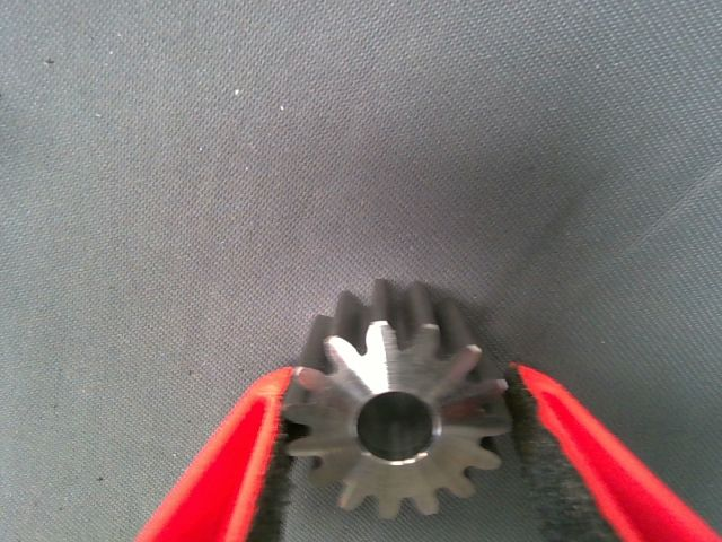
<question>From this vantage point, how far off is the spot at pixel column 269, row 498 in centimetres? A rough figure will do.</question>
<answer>approximately 7 cm</answer>
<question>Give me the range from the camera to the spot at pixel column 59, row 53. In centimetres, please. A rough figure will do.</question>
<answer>approximately 8 cm</answer>
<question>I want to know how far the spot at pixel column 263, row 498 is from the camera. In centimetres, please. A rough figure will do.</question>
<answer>approximately 6 cm</answer>
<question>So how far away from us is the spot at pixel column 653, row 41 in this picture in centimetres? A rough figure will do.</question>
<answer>approximately 8 cm</answer>
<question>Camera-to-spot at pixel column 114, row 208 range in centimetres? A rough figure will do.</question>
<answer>approximately 9 cm</answer>
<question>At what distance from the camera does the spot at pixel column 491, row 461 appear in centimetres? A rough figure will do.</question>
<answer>approximately 8 cm</answer>
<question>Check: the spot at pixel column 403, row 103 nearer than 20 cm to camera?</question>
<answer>yes</answer>
